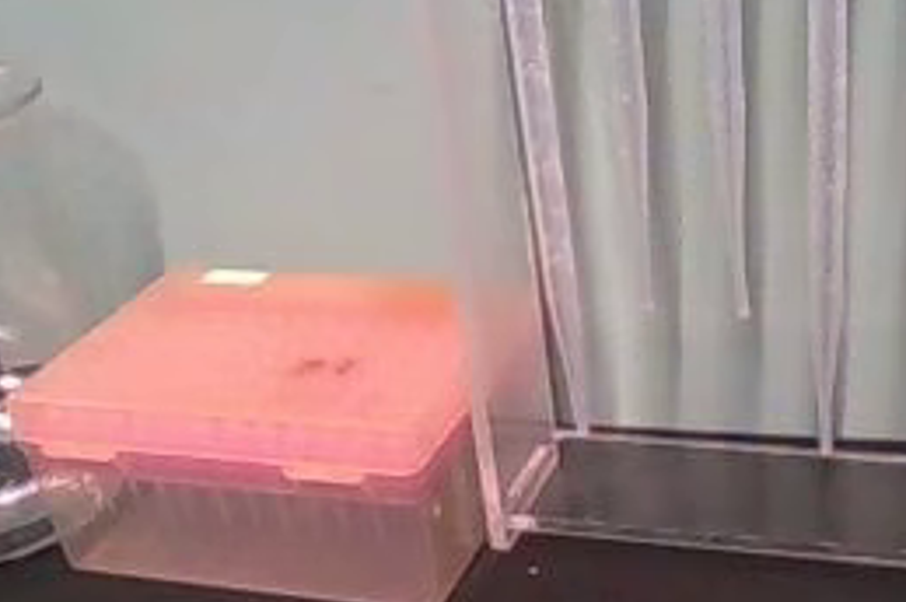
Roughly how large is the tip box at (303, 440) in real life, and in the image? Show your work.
Real span ~ 11.8 cm
Edge pixels: (14, 430), (469, 446)
Apparent span = sqrt((469 - 14)**2 + (446 - 430)**2) = 455 px
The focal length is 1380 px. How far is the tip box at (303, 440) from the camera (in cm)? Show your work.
Distance from the camera = focal length * real span / apparent span = 1380 * 11.8 / 455 = 35.8 cm
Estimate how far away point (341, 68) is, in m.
0.383
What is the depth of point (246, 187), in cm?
41.2
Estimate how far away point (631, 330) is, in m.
0.393
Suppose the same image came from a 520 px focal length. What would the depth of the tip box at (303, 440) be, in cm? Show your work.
Distance from the camera = focal length * real span / apparent span = 520 * 11.8 / 455 = 13.5 cm
